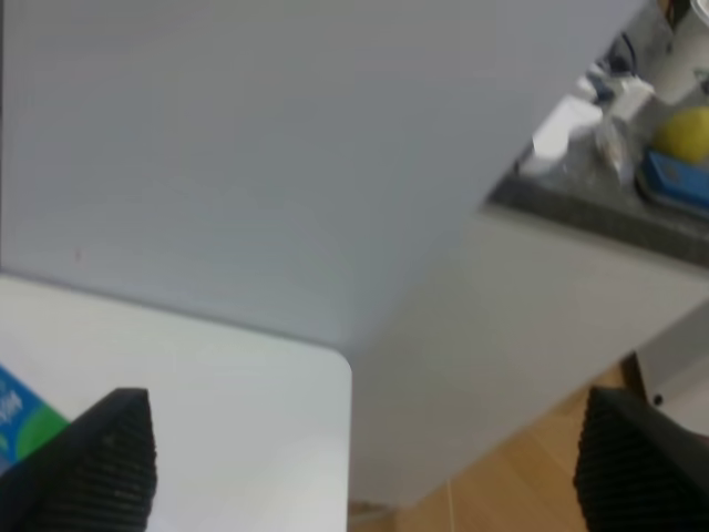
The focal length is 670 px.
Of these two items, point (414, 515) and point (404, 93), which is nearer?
point (404, 93)

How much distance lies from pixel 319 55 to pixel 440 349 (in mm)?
504

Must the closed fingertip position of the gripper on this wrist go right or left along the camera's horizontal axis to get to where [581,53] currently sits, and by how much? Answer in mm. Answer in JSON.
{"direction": "right", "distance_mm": 145}

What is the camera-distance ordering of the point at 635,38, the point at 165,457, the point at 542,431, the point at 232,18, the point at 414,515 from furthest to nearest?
1. the point at 542,431
2. the point at 414,515
3. the point at 635,38
4. the point at 165,457
5. the point at 232,18

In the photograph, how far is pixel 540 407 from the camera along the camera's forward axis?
1018mm

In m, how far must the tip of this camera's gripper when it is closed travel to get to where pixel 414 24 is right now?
0.357

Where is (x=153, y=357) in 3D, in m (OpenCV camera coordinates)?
(-0.210, 0.093, 0.711)

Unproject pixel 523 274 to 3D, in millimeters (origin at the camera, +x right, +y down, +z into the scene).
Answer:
(186, 5, 725)

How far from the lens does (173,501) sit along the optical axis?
62.4 cm

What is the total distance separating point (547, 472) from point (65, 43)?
1.573m

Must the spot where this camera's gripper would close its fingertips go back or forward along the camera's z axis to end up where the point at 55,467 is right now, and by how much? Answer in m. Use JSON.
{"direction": "back", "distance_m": 0.033}

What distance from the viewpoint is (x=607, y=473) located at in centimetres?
11.0

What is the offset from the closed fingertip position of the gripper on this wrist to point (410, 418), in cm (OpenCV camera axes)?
(8.7, 20.2, 92.9)

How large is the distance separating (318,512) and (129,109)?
1.385 feet

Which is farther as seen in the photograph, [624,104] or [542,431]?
[542,431]

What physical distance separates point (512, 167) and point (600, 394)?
520mm

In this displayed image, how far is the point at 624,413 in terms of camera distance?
0.106 m

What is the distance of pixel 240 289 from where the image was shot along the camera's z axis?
2.300 ft

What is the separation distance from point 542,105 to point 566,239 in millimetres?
229

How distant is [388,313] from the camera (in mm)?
739

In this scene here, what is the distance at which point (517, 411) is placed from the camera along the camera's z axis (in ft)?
3.394

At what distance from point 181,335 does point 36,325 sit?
5.68 inches

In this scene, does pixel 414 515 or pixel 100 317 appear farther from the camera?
pixel 414 515

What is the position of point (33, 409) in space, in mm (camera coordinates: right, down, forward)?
(-275, 121, 583)

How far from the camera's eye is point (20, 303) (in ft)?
2.274

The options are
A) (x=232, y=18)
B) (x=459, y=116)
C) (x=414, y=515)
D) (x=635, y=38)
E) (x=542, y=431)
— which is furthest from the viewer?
(x=542, y=431)

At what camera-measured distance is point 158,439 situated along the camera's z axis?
2.155 feet
